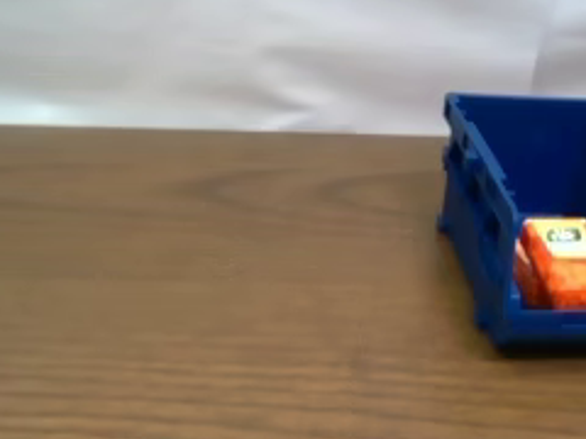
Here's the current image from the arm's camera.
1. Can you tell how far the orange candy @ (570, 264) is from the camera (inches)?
15.1 inches
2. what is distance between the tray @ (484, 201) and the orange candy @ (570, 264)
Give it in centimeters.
5.4 centimeters
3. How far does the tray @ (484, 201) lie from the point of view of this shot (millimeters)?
407 millimeters
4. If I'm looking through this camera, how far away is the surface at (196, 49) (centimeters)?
59.5 centimeters
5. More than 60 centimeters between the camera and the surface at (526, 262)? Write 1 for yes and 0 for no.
0
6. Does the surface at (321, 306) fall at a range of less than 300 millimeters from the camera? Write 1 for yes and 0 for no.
0
